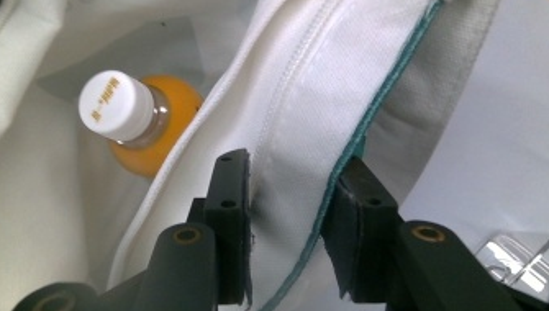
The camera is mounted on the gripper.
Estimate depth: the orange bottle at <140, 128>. Depth: 16.0 cm.
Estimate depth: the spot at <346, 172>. Depth: 9.1 cm.
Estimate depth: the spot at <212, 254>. Depth: 6.2 cm.
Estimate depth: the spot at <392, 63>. Depth: 8.4 cm.
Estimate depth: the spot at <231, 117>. Depth: 11.7 cm.
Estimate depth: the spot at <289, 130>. Depth: 9.1 cm.
